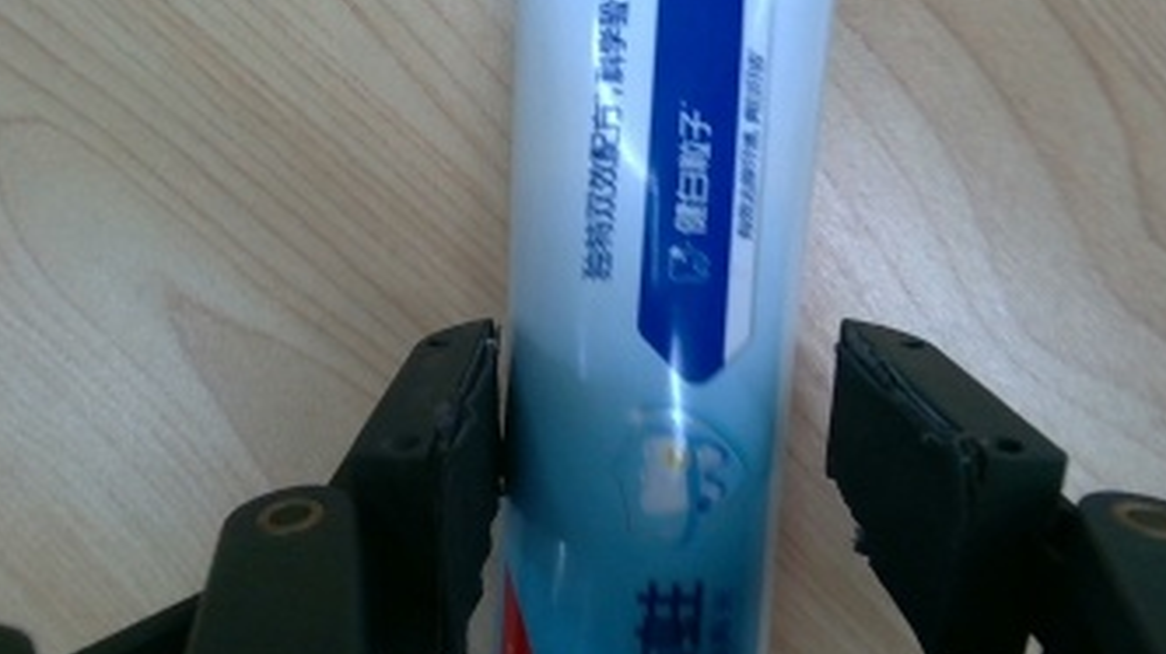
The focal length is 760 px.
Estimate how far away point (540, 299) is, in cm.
8.3
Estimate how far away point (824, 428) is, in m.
0.125
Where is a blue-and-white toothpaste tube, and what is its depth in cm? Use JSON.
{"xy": [677, 5], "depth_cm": 9.3}
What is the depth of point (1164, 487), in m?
0.123
